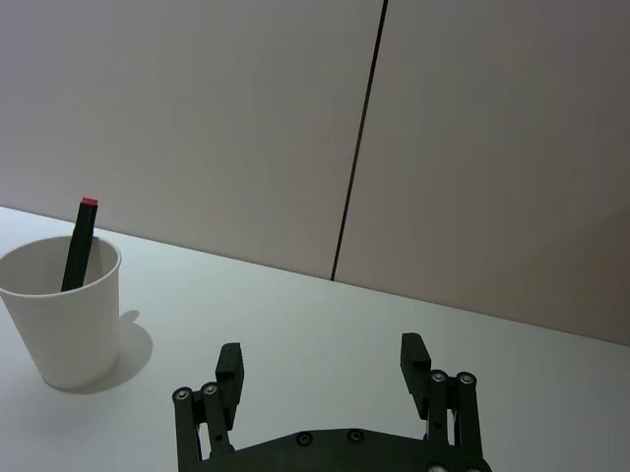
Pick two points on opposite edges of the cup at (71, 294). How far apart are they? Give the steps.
Real size ≈ 13.2 cm
Edges: (42, 239), (110, 369)
Size in the image = √((110 − 42)² + (369 − 239)²) = 147 px
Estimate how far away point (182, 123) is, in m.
0.469
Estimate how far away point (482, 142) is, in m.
0.409
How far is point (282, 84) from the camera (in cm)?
42.5
